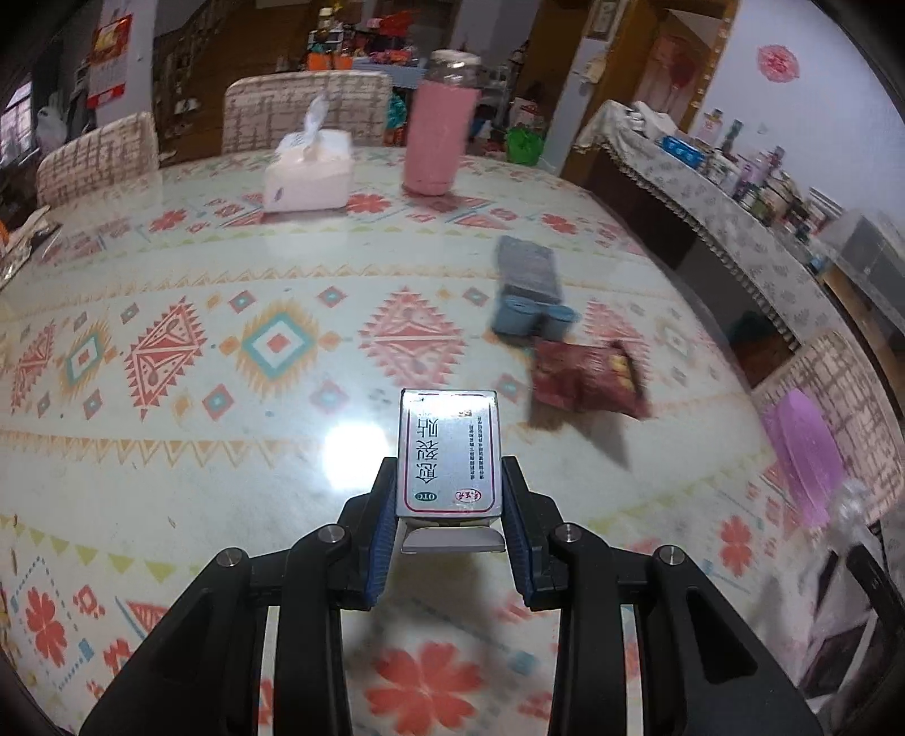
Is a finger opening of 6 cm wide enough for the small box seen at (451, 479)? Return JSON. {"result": true}
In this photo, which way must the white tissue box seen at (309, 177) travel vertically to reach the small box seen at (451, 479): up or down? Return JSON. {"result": "down"}
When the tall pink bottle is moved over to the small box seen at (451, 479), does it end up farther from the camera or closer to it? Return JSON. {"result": "closer"}
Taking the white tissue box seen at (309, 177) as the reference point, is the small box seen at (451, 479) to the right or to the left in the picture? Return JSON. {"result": "right"}
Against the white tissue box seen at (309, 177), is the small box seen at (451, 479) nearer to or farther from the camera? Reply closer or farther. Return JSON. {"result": "closer"}
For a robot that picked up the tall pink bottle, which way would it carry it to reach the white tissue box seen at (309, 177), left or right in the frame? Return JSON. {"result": "left"}
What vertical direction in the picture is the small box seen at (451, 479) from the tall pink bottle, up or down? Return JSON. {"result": "down"}
